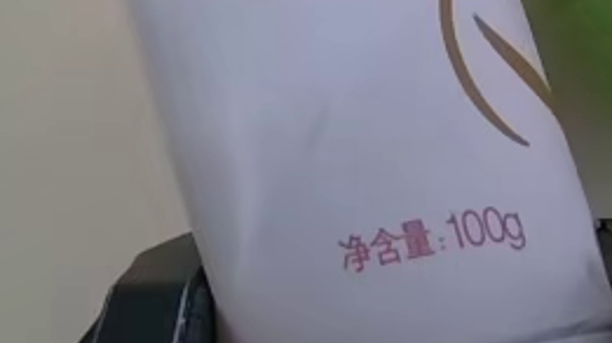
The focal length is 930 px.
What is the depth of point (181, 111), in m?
0.087
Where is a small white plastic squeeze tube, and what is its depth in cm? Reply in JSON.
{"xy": [385, 200], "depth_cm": 8.0}
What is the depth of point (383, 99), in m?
0.083
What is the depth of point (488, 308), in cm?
7.8
